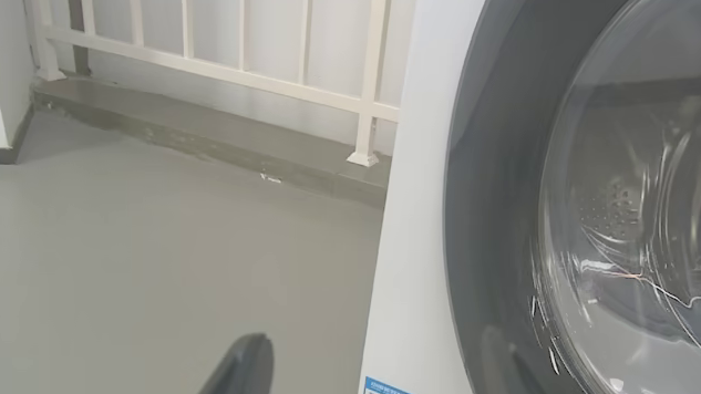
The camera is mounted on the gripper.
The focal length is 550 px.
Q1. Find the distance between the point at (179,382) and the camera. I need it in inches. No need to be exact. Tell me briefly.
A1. Approximately 30 inches.

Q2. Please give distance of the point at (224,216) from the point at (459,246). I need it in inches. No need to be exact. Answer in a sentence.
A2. I get 32 inches.

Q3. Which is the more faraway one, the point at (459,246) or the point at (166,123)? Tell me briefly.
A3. The point at (166,123), I'd say.

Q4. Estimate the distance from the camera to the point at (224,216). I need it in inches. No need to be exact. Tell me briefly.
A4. Maybe 48 inches.

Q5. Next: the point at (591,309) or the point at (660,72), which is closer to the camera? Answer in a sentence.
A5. The point at (660,72) is the nearer one.

